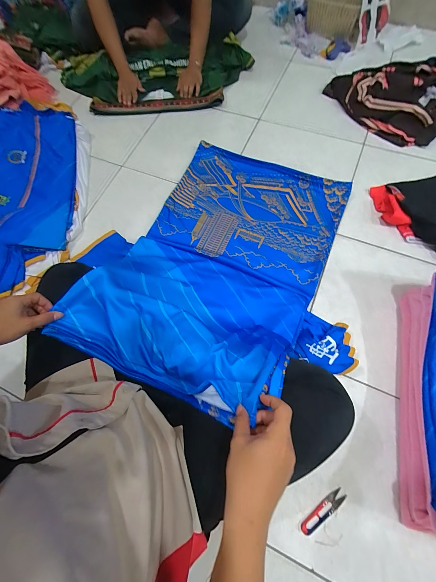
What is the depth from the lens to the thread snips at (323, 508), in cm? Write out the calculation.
Edge pixels: (304, 534), (345, 494)
Real size across the line of sight ≈ 12.5 cm
Size in the image = sqrt((345 - 304)^2 + (534 - 494)^2) = 57 px
Focal length ≈ 230 px
Depth = focal length * real size / size in the image = 230 * 12.5 / 57 = 50.4 cm
